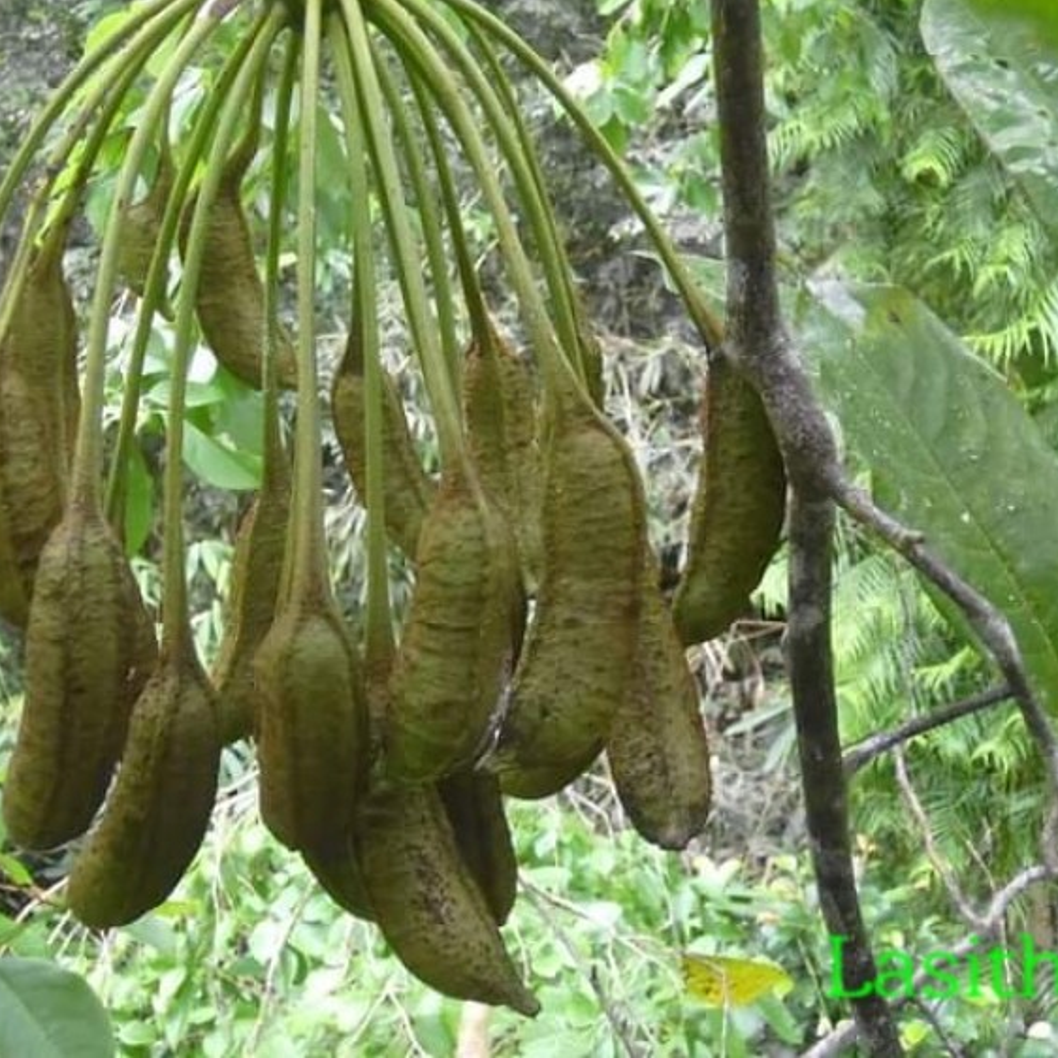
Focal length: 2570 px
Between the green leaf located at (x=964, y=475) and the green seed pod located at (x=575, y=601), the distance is 6 centimeters.
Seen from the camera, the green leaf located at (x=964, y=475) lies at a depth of 38 centimeters.
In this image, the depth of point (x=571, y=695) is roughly 36 centimeters.
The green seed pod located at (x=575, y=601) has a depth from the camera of 36 centimeters.
